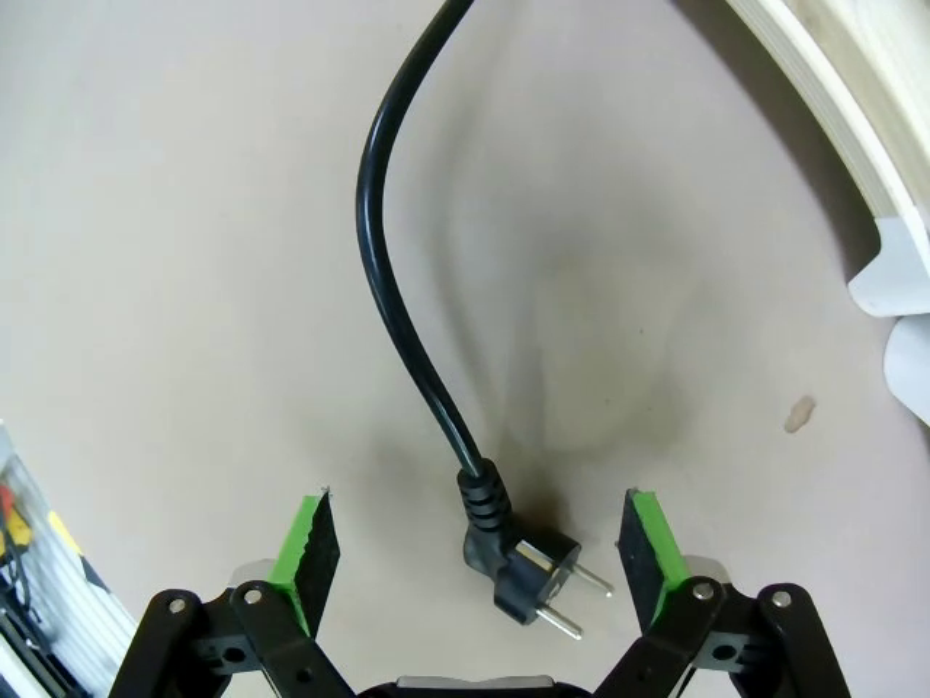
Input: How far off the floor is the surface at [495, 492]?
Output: Relative to the floor, the height of the surface at [495, 492] is 31 mm.
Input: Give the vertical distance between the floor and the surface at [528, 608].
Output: The surface at [528, 608] is 33 mm above the floor.
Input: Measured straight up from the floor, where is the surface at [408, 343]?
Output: Measured up from the floor, the surface at [408, 343] is at 51 mm.
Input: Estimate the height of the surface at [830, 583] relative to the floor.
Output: Relative to the floor, the height of the surface at [830, 583] is 0 mm.
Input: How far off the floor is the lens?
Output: The lens's height over the floor is 180 mm.
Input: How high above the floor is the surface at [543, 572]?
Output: Relative to the floor, the height of the surface at [543, 572] is 31 mm.
